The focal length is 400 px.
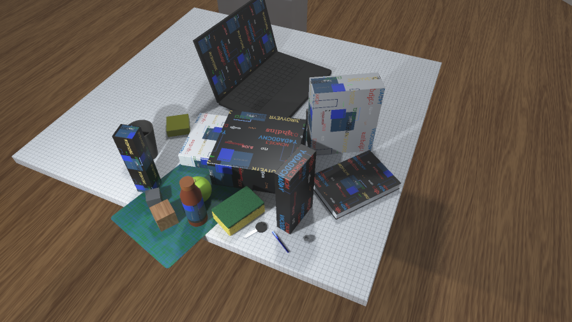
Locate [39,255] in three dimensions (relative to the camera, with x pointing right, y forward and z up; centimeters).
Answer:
(-95.3, 153.0, -36.5)

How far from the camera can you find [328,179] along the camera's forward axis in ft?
3.17

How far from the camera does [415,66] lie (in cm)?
131.6

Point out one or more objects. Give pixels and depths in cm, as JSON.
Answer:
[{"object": "key", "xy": [258, 228], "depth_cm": 89.8}, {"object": "book", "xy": [353, 184], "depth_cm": 95.7}, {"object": "box", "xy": [136, 157], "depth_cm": 87.0}, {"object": "sponge", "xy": [238, 210], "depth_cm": 89.0}]

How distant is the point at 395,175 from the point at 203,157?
487 millimetres

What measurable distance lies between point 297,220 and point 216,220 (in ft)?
0.61

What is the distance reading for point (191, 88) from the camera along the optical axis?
1.25 metres

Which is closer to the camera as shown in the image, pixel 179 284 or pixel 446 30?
pixel 179 284

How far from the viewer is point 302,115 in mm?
1159

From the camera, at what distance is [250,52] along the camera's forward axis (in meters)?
1.25

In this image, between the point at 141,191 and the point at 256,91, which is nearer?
the point at 141,191

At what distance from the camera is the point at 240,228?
896 millimetres

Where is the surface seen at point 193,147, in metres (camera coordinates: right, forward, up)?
(-0.240, 1.020, 0.034)

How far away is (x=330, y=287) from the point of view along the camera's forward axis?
2.674ft

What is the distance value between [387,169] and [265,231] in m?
0.34

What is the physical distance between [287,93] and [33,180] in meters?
1.31

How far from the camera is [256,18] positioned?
1.24 meters

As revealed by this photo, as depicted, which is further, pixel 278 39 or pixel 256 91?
pixel 278 39
